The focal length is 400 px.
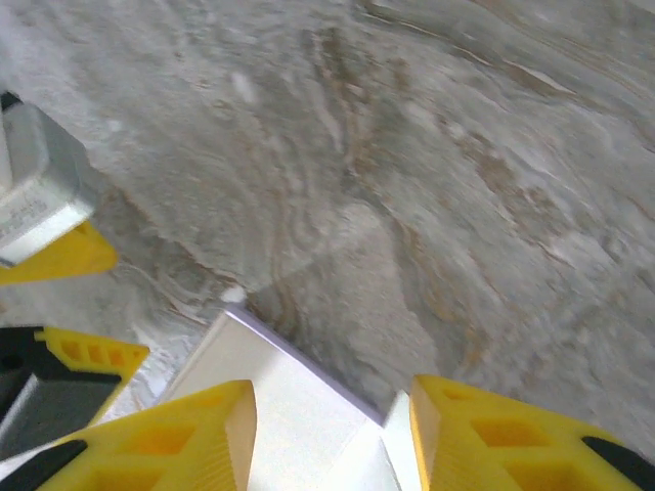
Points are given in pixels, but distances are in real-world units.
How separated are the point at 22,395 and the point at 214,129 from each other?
0.25m

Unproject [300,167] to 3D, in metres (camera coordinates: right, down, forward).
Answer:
(-0.024, -0.066, 0.338)

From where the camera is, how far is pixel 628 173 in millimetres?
345

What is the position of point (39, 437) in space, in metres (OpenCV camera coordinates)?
(-0.118, 0.078, 0.161)

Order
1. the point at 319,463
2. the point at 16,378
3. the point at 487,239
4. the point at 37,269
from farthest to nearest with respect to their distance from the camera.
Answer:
1. the point at 487,239
2. the point at 319,463
3. the point at 37,269
4. the point at 16,378

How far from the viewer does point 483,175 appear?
341 millimetres

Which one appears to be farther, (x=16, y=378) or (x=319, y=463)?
(x=319, y=463)

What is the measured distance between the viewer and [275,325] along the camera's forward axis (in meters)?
0.32

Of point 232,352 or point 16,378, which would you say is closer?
point 16,378

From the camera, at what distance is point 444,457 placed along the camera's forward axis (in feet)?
0.23

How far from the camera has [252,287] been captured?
326mm

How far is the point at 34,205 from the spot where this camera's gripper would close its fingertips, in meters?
0.11

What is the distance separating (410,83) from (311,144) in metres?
0.10

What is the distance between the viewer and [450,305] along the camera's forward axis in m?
0.33

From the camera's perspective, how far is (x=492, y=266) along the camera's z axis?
13.11 inches

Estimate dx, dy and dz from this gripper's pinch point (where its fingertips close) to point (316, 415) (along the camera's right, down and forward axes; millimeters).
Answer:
(-11, 99, 222)

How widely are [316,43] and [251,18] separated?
0.204 feet

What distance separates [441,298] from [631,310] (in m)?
0.16

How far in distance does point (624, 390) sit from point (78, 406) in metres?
0.39

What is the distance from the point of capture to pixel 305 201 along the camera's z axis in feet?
1.10

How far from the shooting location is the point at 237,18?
1.149ft

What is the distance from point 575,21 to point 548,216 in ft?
0.60

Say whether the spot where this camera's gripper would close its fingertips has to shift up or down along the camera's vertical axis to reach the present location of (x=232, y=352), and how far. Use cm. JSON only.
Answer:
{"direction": "down", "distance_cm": 5.0}

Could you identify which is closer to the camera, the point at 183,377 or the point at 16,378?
the point at 16,378

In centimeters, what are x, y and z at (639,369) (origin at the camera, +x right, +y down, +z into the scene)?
(25.6, 10.2, 32.7)

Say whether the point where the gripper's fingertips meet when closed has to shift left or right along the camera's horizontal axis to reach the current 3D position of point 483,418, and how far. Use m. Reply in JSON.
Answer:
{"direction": "right", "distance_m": 0.027}

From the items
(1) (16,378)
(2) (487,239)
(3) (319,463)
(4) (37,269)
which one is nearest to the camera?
(1) (16,378)
